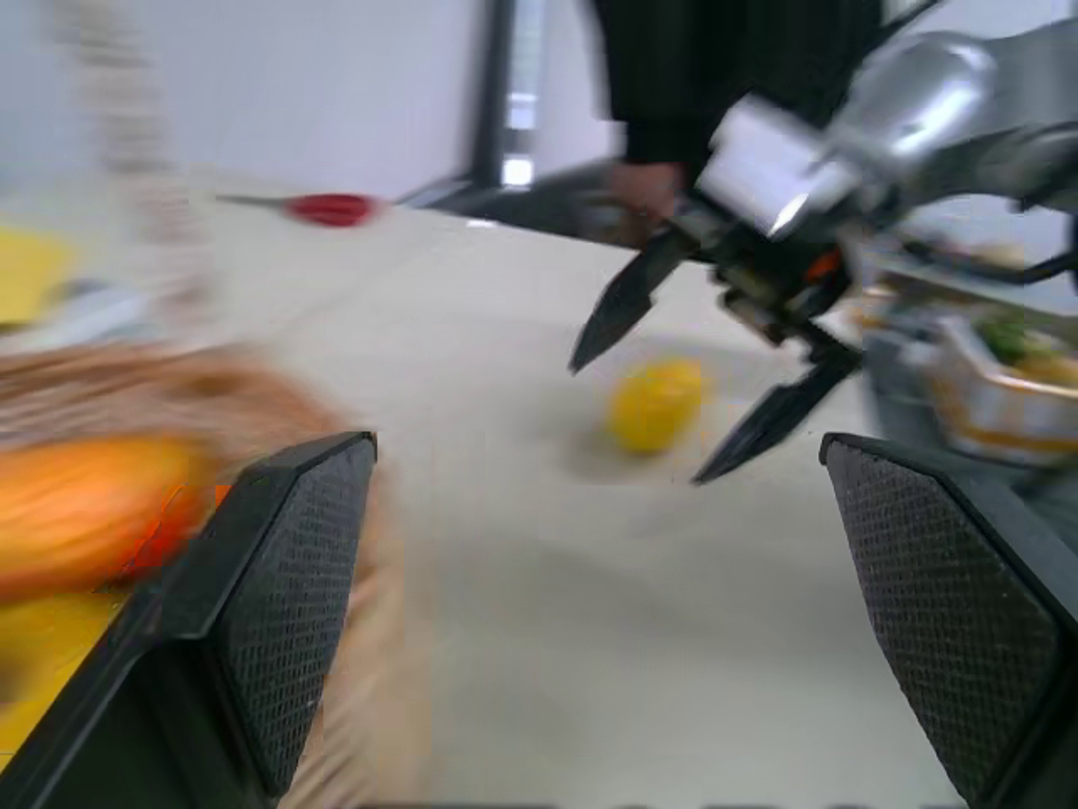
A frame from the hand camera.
Input: If the lemon located at column 657, row 403 marks the destination, how far should the basket located at column 199, row 383 travel left/right, up/down and forward/back as the camera sees it? Roughly is fine.
Output: 0.18 m to the right, 0.01 m down and 0.13 m forward
Input: Is the lemon more than 0.03 m wide from edge to edge? Write 1 for yes and 0 for no.
Output: 1
